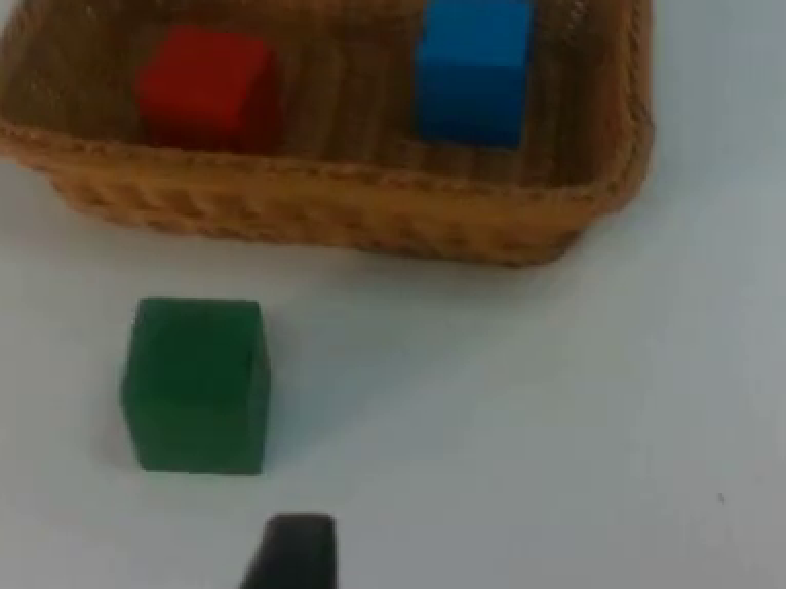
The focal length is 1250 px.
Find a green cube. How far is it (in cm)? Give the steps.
Pixel: (195, 386)
Edge pixels: (191, 473), (199, 299)
Size in the image = √((199 - 191)² + (473 - 299)²) = 174 px
Actual size ≈ 6.8 cm
Distance = focal length · actual size / size in the image = 1250 · 6.8 / 174 = 48.9 cm
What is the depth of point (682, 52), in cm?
65.8
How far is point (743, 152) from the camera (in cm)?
60.5
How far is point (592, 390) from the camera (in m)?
0.514
